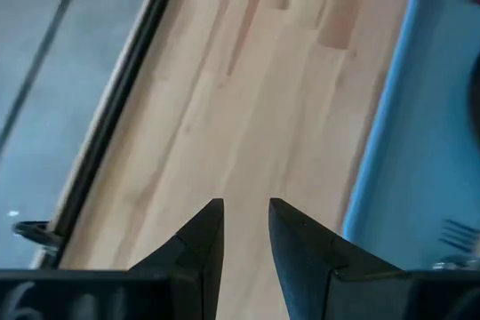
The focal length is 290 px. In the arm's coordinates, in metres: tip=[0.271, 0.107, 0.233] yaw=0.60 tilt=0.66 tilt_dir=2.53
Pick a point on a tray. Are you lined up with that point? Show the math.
Tray: pixel (429, 181)
Going straight down, the gripper lands at: (288, 231)
Offset right in the image ~ 0.156 m
Offset up in the image ~ 0.051 m
Image right, in the arm's axes = (cos(yaw), sin(yaw)) = (cos(0.60), sin(0.60)) = (0.825, 0.565)
Image up, in the arm's axes = (-sin(yaw), cos(yaw)) = (-0.565, 0.825)
Move = offset right * image right + offset up * image up = 0.156 * (0.825, 0.565) + 0.051 * (-0.565, 0.825) = (0.100, 0.130) m
Goal = tip + move = (0.271, 0.107) + (0.100, 0.130) = (0.371, 0.237) m
Distance to move = sqrt(0.100**2 + 0.130**2) = 0.164 m
Lined up (within 0.02 m)? 0.164 >= 0.02, so no
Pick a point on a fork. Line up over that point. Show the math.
Fork: pixel (476, 243)
Going straight down, the gripper lands at: (288, 231)
Offset right in the image ~ 0.189 m
Offset up in the image ~ -0.014 m
Image right, in the arm's axes = (cos(yaw), sin(yaw)) = (cos(0.60), sin(0.60)) = (0.825, 0.565)
Image up, in the arm's axes = (-sin(yaw), cos(yaw)) = (-0.565, 0.825)
Move = offset right * image right + offset up * image up = 0.189 * (0.825, 0.565) + (-0.014) * (-0.565, 0.825) = (0.164, 0.095) m
Goal = tip + move = (0.271, 0.107) + (0.164, 0.095) = (0.435, 0.202) m
Distance to move = sqrt(0.164**2 + 0.095**2) = 0.190 m
Lined up already (within 0.02 m)? 0.190 >= 0.02, so no
